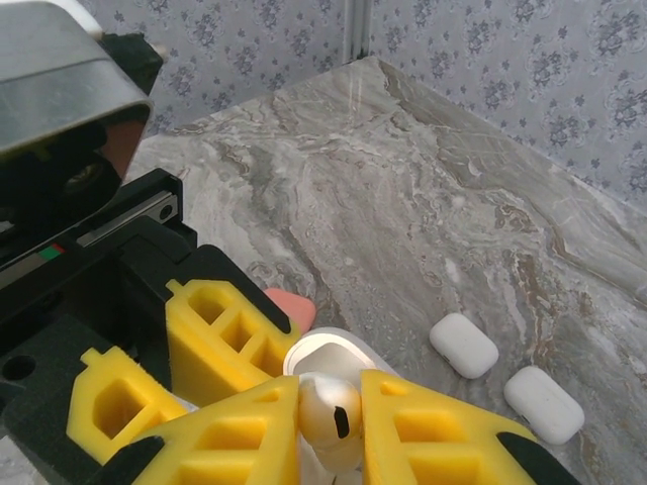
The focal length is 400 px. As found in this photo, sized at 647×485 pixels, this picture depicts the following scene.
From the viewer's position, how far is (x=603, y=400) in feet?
1.135

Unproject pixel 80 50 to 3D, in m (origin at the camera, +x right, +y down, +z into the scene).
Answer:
(-0.040, -0.031, 0.064)

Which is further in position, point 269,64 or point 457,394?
point 269,64

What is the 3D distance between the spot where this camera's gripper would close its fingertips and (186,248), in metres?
0.061

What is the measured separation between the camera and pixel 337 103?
0.644 metres

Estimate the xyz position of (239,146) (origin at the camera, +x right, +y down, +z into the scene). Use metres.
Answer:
(-0.126, -0.139, 0.573)

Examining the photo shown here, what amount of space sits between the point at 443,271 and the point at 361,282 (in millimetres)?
92

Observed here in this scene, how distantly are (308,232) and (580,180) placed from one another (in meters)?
0.378

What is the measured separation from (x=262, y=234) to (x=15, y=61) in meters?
0.412

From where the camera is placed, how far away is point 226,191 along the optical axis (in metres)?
0.514

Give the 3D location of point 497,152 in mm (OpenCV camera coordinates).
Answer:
(248, -130, 567)

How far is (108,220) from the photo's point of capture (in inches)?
4.76

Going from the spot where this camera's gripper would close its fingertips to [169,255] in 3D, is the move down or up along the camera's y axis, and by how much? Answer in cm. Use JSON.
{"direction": "up", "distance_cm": 3.2}

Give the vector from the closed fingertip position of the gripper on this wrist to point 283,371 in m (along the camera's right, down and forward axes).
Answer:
(-0.012, -0.001, 0.013)

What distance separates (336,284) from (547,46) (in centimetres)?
41.6

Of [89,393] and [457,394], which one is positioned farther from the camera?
[457,394]

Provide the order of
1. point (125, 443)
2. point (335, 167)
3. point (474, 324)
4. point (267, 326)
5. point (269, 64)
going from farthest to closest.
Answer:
point (269, 64)
point (335, 167)
point (474, 324)
point (267, 326)
point (125, 443)

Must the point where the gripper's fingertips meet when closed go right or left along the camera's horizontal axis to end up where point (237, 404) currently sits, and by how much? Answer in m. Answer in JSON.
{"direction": "left", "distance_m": 0.018}

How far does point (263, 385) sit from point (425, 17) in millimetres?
706

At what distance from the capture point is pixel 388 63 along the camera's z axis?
2.412ft

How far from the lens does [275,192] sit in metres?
0.513

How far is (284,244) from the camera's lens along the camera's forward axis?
0.459m

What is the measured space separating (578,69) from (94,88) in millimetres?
588

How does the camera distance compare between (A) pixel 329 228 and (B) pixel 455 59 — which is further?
(B) pixel 455 59

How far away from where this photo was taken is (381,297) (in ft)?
1.356

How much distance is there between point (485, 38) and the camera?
22.53 inches

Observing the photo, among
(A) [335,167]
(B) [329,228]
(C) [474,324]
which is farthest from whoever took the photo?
(A) [335,167]
